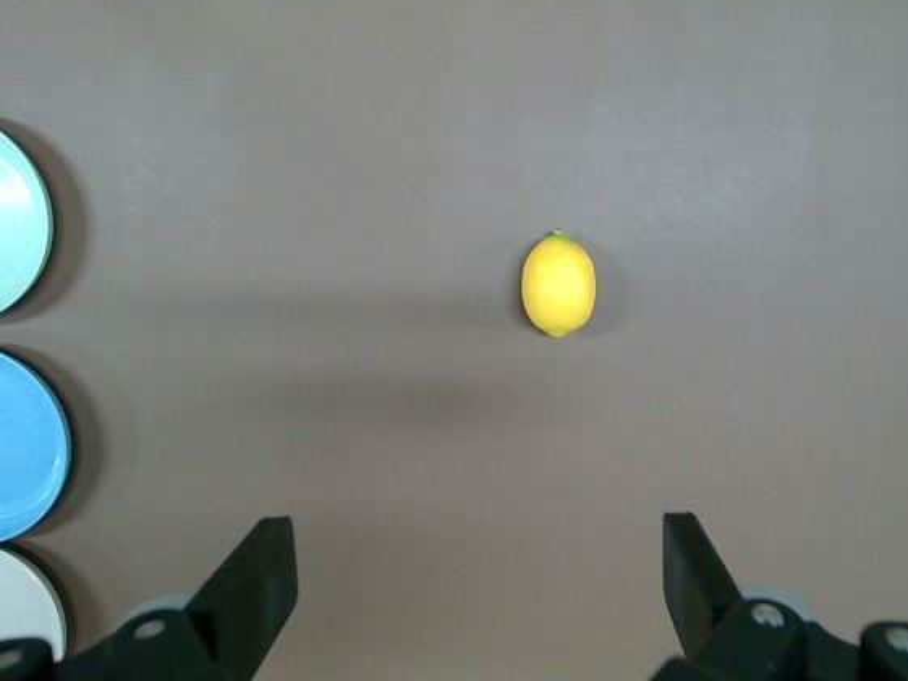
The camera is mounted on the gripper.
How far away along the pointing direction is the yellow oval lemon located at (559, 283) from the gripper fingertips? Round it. 36 centimetres
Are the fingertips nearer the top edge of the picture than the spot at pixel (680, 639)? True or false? True
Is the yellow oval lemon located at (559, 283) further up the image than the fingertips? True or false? True
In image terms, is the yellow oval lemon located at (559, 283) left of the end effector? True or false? False
